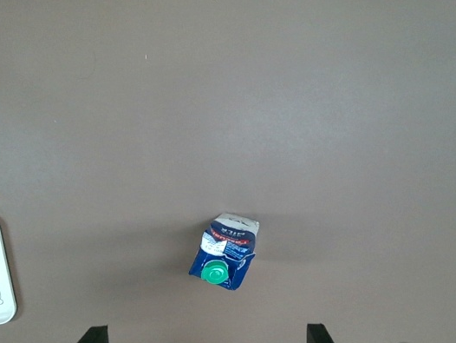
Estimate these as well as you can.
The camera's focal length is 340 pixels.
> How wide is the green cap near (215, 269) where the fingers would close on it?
roughly 3.2 centimeters
